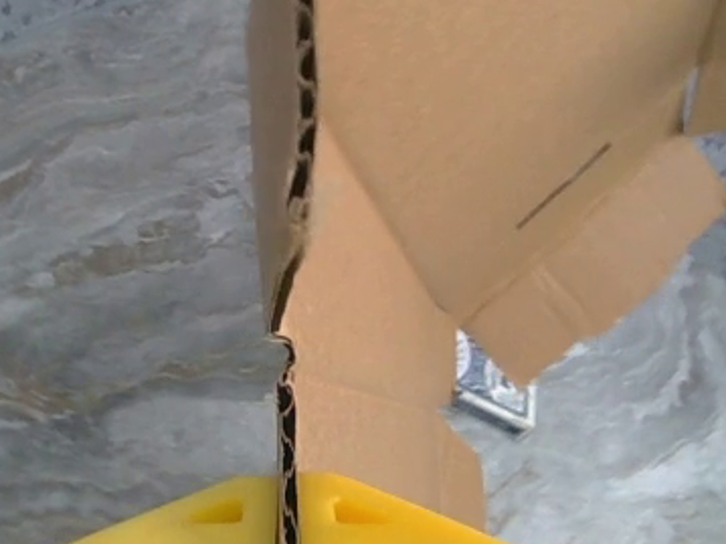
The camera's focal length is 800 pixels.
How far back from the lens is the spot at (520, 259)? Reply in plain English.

It's about 38.7 cm away.

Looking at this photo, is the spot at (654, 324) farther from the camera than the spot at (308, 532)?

yes

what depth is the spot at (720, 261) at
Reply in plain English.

87.5 cm, roughly.

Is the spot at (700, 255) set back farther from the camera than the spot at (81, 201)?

yes

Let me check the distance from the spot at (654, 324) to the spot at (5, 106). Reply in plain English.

56.6 cm

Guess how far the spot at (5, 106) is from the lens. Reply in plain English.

Its depth is about 57.1 cm.

